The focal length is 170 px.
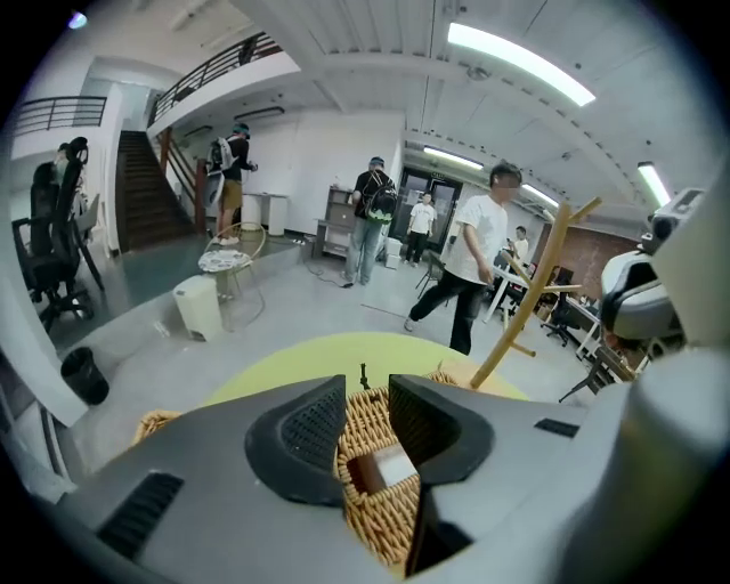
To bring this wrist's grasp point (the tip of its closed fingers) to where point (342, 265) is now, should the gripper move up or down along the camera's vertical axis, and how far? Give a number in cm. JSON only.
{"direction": "up", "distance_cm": 50.4}

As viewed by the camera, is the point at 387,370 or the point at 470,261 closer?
the point at 387,370

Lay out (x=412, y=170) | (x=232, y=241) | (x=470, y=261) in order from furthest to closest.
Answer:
(x=412, y=170)
(x=232, y=241)
(x=470, y=261)

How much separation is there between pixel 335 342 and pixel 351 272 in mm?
2045

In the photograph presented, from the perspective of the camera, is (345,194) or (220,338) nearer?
(220,338)

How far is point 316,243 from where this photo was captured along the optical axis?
2881mm

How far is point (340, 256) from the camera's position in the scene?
3232 millimetres

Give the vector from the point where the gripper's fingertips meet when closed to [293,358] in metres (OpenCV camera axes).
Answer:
(-0.138, 0.069, 0.175)

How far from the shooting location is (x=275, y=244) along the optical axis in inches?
95.04

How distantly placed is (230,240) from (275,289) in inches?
48.83

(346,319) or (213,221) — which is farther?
(213,221)

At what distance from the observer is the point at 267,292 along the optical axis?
1756 millimetres

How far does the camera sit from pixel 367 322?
168.9 cm

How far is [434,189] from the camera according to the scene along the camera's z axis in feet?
14.587

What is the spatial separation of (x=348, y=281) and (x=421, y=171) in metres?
4.277

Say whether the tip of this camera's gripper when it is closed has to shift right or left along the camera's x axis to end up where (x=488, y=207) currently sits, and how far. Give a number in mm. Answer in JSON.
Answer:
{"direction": "right", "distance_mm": 785}

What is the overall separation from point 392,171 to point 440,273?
1.986 metres

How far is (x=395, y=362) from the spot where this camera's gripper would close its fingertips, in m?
0.253

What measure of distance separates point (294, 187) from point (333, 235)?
3.880 feet

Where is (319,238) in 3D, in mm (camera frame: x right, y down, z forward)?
(-810, -918, 2917)

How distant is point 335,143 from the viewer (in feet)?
7.802

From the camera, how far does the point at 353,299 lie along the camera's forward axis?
6.658 ft

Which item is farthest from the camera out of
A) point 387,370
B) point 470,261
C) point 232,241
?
point 232,241

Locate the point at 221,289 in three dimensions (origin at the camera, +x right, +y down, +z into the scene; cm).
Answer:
(-139.6, -1.5, 138.5)

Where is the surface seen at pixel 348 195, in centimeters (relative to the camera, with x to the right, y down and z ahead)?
(-29.4, -162.0, 269.7)

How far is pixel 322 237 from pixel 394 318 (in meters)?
2.018

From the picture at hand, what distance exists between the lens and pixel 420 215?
11.335 feet
